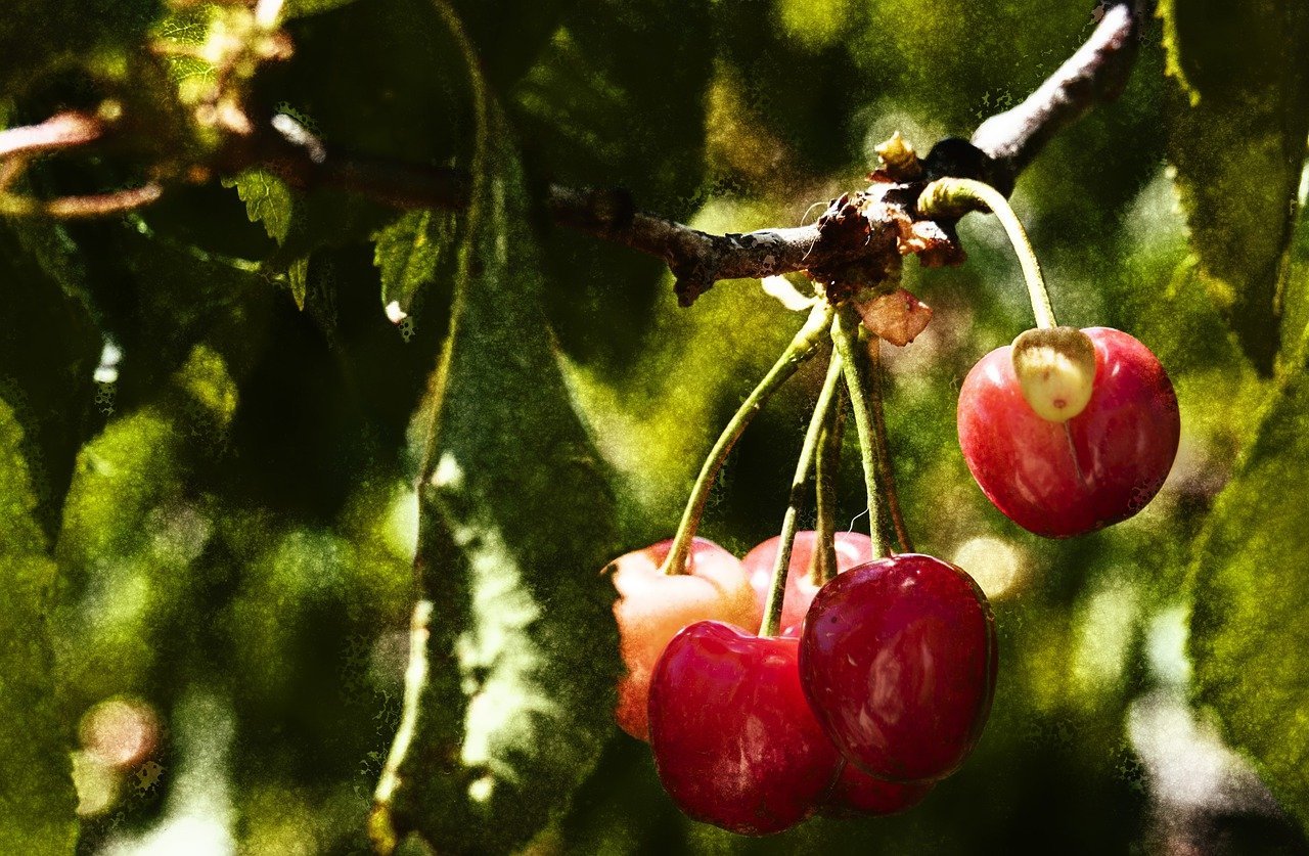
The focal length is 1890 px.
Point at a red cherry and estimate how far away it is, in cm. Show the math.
Pixel: (900, 667)
Endpoints: (892, 556), (910, 781)
Span in the image = √((910 − 892)² + (781 − 556)²) = 226 px
Real span ≈ 2.1 cm
Distance = focal length × real span ÷ span in the image = 1890 × 2.1 ÷ 226 = 17.6 cm
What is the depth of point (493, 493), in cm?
15.7
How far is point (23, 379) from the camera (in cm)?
20.2
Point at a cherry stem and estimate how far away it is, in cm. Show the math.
Pixel: (799, 499)
Endpoints: (765, 635), (832, 355)
Span in the image = √((832 − 765)² + (635 − 355)²) = 288 px
Real span ≈ 3.1 cm
Distance = focal length × real span ÷ span in the image = 1890 × 3.1 ÷ 288 = 20.3 cm
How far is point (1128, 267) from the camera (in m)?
0.263
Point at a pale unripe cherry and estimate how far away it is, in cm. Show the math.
Pixel: (669, 612)
Endpoints: (614, 714), (719, 546)
Span in the image = √((719 − 614)² + (714 − 546)²) = 198 px
Real span ≈ 2.2 cm
Distance = focal length × real span ÷ span in the image = 1890 × 2.2 ÷ 198 = 21.0 cm
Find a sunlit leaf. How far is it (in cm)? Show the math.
Pixel: (411, 257)
Endpoints: (388, 316), (434, 211)
Span in the image = √((434 − 388)² + (316 − 211)²) = 115 px
Real span ≈ 1.3 cm
Distance = focal length × real span ÷ span in the image = 1890 × 1.3 ÷ 115 = 21.4 cm
